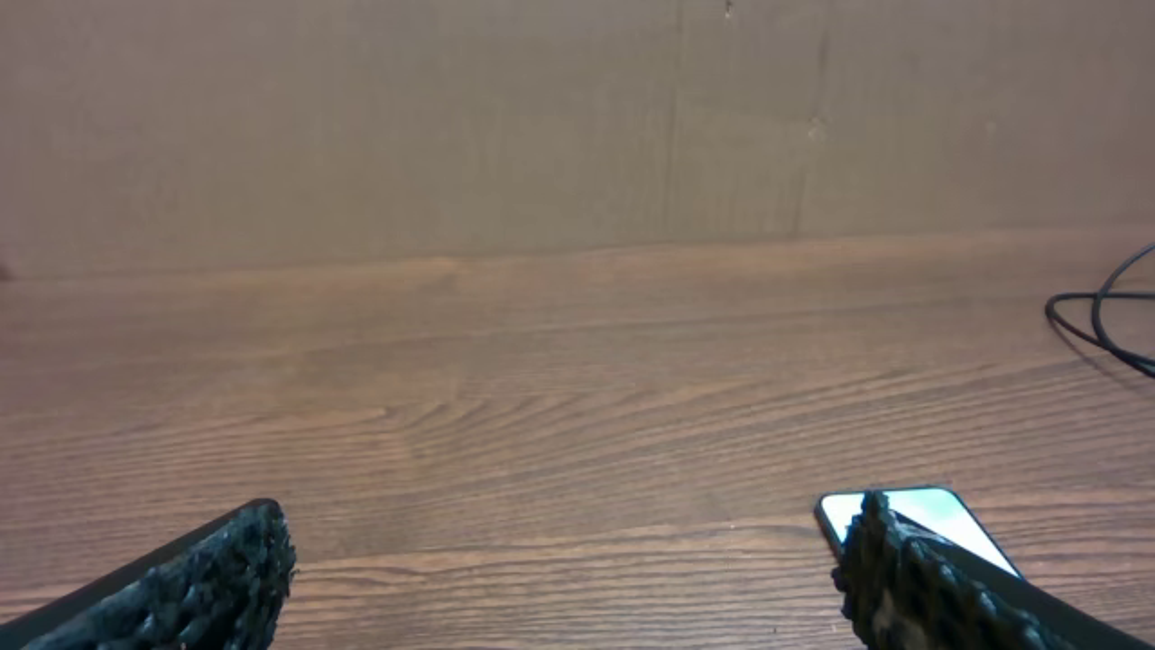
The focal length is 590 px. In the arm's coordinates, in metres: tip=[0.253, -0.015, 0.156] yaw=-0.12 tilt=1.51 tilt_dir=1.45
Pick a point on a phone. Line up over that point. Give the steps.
Phone: at (928, 506)
Spot straight below the gripper: below the picture
Offset right in the picture ≈ 0.180 m
Offset up in the picture ≈ 0.149 m
Picture right, in the arm's axes = (cos(yaw), sin(yaw)) = (cos(-0.12), sin(-0.12)) = (0.993, -0.120)
Picture up, in the arm's axes = (-sin(yaw), cos(yaw)) = (0.120, 0.993)
Move = offset right × picture right + offset up × picture up = 0.180 × (0.993, -0.120) + 0.149 × (0.120, 0.993) = (0.197, 0.126) m
Target = tip + move = (0.253, -0.015) + (0.197, 0.126) = (0.450, 0.111) m
Length of the move = √(0.197² + 0.126²) = 0.234 m
Lined up before moving (within 0.02 m)? 0.234 ≥ 0.02, so no
